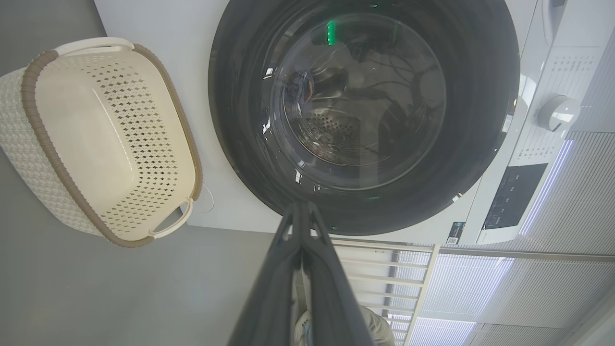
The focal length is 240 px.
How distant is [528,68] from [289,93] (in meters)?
0.341

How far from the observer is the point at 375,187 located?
41.8 cm

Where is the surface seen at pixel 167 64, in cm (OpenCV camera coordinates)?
(-22.9, -17.2, 37.6)

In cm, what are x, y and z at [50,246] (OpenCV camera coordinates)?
(-37.1, 11.2, 31.7)

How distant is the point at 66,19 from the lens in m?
0.324

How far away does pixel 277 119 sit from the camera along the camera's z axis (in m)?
0.406

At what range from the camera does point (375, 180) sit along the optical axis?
416 mm

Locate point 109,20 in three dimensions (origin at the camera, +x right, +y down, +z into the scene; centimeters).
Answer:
(-31.6, -23.8, 35.4)

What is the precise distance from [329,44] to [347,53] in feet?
0.094

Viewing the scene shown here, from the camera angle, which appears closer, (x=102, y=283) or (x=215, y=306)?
(x=102, y=283)

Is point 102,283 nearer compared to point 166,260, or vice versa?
point 102,283

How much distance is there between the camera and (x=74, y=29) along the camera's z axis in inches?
13.24

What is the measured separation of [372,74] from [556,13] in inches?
9.22

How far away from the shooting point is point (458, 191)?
367mm

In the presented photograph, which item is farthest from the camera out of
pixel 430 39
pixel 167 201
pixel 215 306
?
pixel 215 306

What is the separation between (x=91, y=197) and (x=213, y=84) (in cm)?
28.2

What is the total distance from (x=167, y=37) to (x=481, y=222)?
638 millimetres

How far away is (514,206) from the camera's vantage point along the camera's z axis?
0.416 meters

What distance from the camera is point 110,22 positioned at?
13.96 inches

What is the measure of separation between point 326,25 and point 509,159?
1.169 ft

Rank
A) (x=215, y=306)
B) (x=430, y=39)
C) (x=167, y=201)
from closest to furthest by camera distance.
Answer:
(x=430, y=39) < (x=167, y=201) < (x=215, y=306)

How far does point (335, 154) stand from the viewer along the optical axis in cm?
42.2
